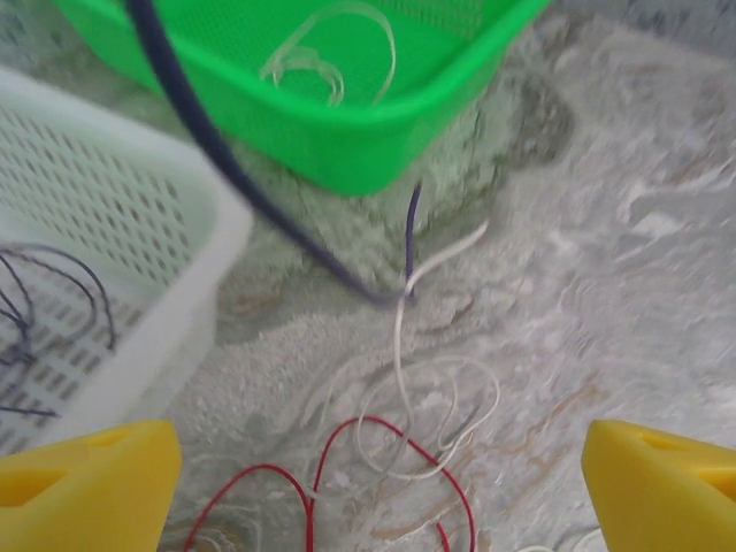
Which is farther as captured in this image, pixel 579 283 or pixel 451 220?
pixel 451 220

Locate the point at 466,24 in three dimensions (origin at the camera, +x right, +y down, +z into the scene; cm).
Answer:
(7.9, -21.5, 38.2)

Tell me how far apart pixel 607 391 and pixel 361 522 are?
14.4 cm

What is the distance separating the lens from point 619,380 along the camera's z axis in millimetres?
242

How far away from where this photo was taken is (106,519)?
71 mm

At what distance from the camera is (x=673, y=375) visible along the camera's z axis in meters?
0.244

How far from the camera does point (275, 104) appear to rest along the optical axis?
0.707 feet

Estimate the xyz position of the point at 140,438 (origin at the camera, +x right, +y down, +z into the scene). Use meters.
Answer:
(-0.042, 0.029, 0.081)

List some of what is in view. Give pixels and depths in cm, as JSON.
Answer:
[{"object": "white basket", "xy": [139, 230], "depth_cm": 22.7}, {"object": "green basket", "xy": [346, 138], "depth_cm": 23.6}]

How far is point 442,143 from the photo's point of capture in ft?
1.121

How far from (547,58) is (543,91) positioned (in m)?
0.051

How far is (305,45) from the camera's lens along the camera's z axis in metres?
0.400

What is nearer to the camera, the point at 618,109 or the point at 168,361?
the point at 168,361

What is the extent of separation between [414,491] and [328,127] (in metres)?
0.177

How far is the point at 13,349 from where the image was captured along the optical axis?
0.242m

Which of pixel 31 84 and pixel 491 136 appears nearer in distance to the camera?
pixel 31 84

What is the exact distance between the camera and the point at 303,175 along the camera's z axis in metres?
0.307

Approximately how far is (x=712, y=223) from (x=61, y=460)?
0.367 meters
